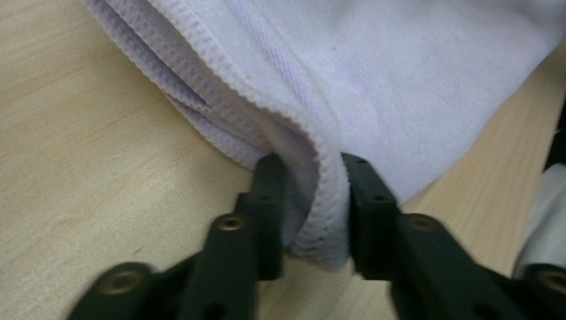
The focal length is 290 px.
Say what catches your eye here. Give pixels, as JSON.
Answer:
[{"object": "folded hem", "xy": [314, 200]}]

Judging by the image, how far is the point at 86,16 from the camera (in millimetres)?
117

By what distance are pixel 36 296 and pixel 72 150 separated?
4.5 cm

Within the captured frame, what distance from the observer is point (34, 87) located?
0.101 metres

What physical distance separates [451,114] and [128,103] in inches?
6.27

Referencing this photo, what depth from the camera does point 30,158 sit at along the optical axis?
0.092m

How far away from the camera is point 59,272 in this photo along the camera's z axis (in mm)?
84

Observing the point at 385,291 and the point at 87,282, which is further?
the point at 385,291

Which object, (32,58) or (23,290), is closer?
(23,290)

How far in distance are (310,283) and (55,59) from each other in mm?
125

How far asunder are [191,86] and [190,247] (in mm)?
53

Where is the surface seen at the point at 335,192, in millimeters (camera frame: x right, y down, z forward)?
(15, 9, 81)

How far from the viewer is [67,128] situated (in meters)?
0.099

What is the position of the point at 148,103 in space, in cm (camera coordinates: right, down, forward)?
(-5.2, -2.2, 11.2)

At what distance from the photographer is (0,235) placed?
0.083 m

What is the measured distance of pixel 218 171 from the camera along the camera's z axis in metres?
0.108

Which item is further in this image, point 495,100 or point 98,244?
point 495,100

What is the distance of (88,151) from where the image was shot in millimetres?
98
